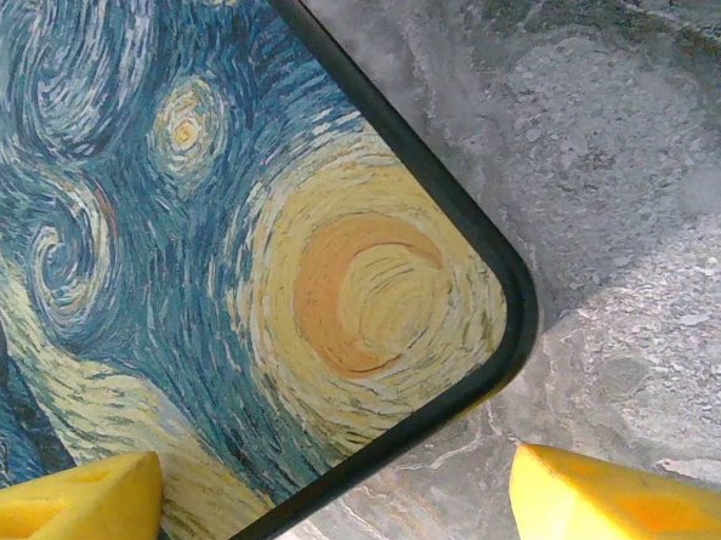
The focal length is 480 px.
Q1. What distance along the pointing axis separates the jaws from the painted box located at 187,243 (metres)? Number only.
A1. 0.026

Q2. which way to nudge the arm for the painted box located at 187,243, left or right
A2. left

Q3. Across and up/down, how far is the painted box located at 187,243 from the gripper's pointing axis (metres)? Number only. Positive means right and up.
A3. (-0.032, 0.038)

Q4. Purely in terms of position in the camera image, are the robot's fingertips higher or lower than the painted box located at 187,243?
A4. lower

